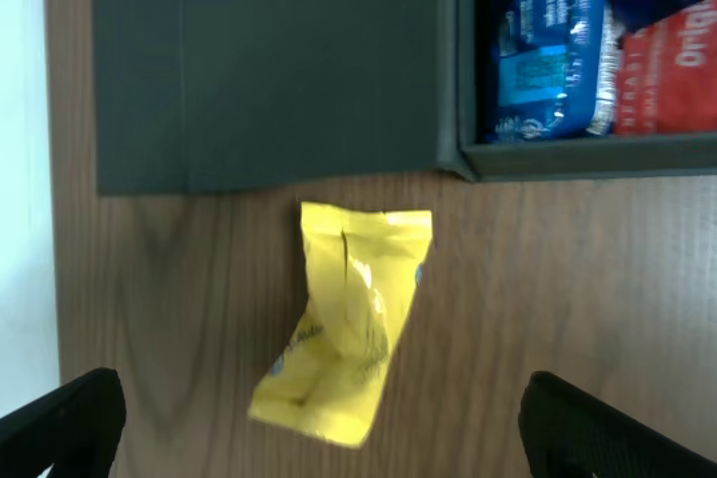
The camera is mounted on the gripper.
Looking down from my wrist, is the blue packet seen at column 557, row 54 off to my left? No.
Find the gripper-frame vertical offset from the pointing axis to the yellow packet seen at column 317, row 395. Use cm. down by 8.5
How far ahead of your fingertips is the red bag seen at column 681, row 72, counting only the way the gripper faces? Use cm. 8.4
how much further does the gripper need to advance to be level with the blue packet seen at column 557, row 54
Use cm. 8.5
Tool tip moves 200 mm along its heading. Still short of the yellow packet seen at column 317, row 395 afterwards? No.
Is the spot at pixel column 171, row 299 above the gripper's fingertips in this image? Yes.
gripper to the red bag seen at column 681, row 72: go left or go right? right
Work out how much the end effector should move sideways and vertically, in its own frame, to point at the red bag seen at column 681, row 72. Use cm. right by 12.3 / up by 6.0
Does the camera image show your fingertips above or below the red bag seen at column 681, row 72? Below.
